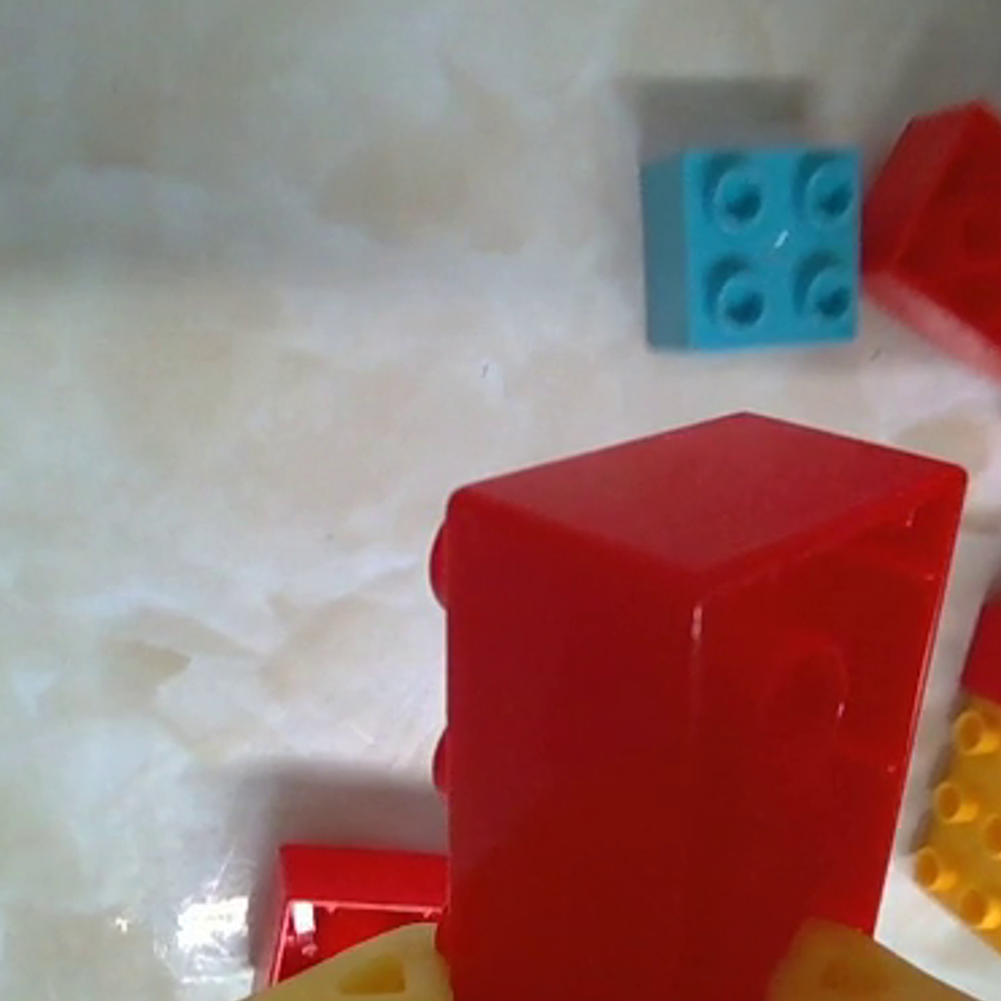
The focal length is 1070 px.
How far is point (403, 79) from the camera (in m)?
0.167
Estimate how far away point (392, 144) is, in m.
0.169
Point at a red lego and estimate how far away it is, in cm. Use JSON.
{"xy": [697, 611], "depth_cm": 5.9}
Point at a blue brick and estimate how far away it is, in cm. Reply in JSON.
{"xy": [751, 227], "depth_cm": 16.8}
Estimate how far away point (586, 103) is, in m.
0.177
